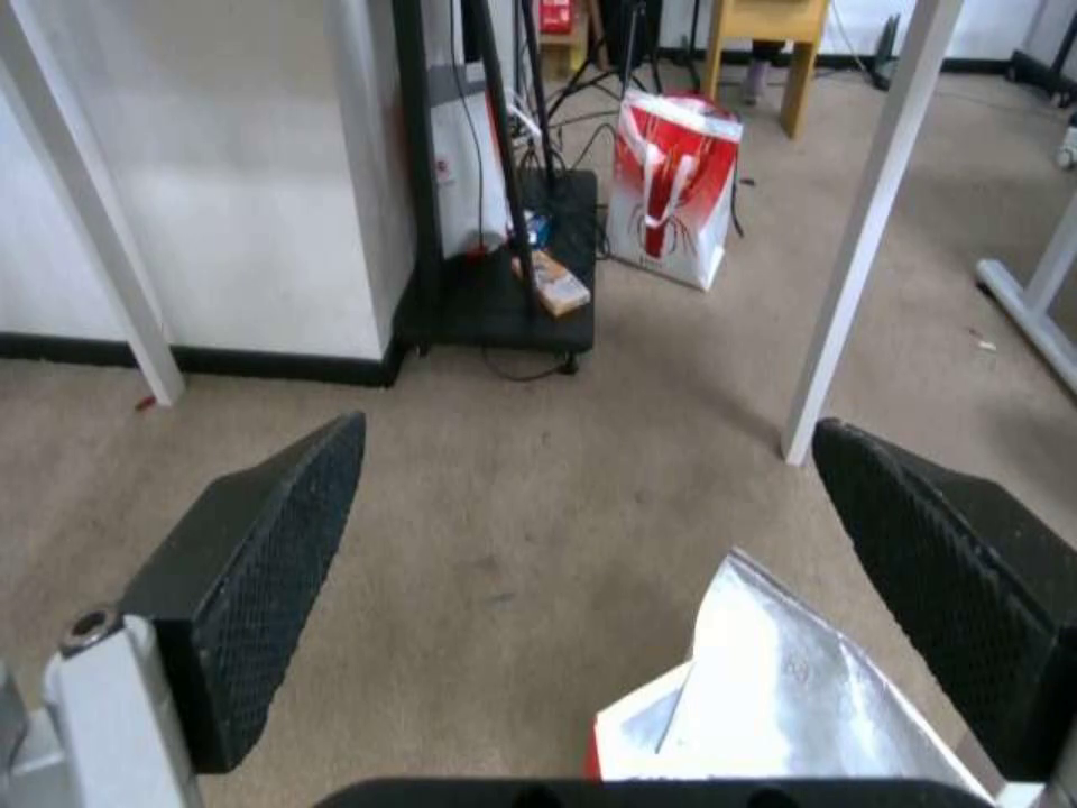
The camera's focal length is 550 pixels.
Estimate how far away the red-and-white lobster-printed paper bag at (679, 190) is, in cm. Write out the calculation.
Actual size ≈ 28.7 cm
Edges: (613, 183), (732, 197)
Size in the image = √((732 - 613)² + (197 - 183)²) = 120 px
Depth = focal length · actual size / size in the image = 550 · 28.7 / 120 = 131.5 cm
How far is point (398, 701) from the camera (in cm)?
72.7
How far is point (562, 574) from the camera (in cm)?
86.2
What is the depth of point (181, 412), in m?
1.077
